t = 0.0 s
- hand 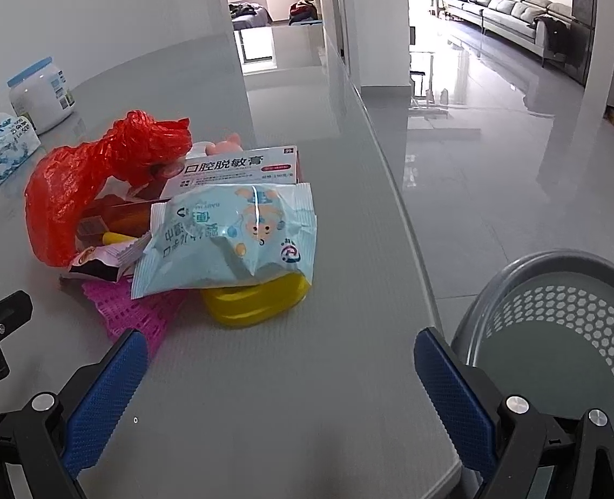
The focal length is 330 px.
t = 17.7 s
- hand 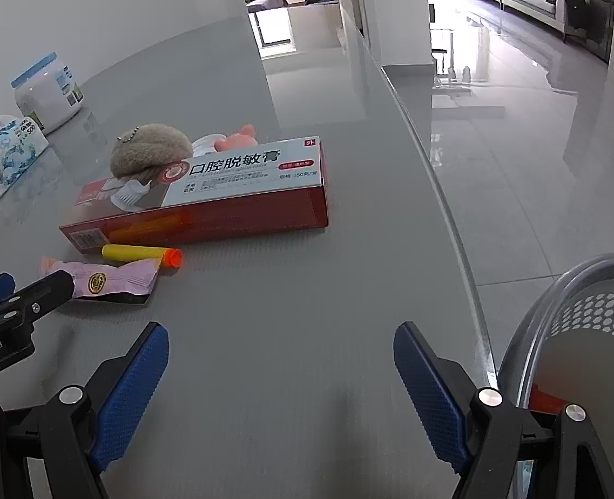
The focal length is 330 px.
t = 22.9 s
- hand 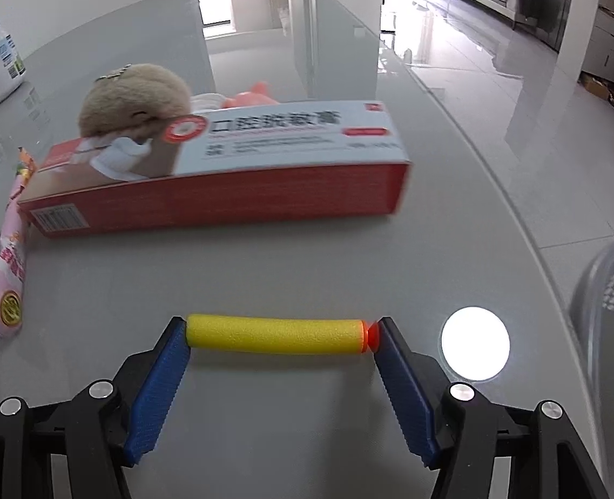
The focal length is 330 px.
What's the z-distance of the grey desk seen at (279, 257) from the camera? About 15.2 cm
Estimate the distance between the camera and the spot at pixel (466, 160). About 19.1 cm
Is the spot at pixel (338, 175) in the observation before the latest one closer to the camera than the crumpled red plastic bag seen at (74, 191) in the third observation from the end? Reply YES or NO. NO
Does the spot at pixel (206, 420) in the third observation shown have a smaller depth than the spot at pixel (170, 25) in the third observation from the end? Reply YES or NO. YES
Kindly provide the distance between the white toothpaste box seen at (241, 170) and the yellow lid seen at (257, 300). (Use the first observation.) About 11.1 cm
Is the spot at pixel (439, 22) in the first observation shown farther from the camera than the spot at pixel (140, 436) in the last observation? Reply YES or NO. YES
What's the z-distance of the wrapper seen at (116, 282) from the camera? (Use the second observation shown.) About 18.5 cm
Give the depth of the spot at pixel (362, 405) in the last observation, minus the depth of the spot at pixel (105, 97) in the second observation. -46.2 cm
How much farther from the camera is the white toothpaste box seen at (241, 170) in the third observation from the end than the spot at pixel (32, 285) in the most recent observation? 9.9 cm
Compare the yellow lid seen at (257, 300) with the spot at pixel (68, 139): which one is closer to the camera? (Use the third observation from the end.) The yellow lid seen at (257, 300)
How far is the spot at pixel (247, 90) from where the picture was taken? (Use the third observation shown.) About 24.8 cm
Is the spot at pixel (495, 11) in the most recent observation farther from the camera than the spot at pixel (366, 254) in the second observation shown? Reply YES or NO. YES
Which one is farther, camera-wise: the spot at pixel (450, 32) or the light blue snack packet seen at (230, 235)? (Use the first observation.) The spot at pixel (450, 32)
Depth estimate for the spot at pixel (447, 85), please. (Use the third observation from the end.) About 230.8 cm
